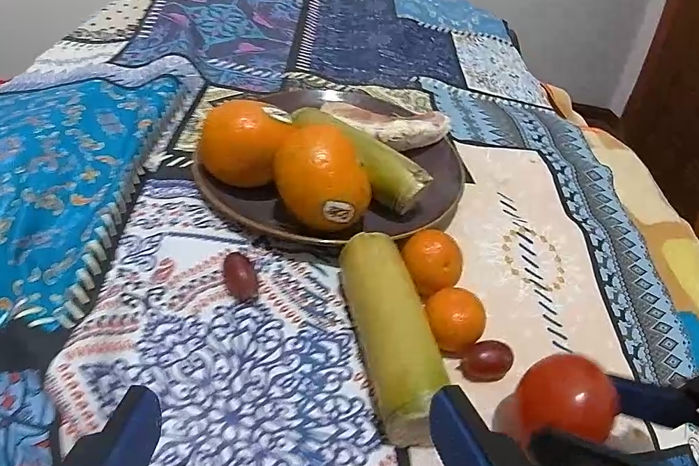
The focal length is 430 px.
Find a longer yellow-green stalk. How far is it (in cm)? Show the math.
Location: (402, 356)
Edge pixels: (360, 349), (429, 329)
Span in pixels = sqrt((429 - 360)^2 + (349 - 329)^2) = 72 px
True span: about 3.3 cm
Distance = focal length * true span / span in pixels = 430 * 3.3 / 72 = 19.7 cm
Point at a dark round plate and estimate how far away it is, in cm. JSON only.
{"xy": [254, 208], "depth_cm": 27.1}
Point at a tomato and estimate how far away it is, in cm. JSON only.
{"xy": [568, 394], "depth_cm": 14.0}
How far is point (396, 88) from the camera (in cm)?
43.2
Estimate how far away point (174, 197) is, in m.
0.279
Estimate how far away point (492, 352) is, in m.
0.201
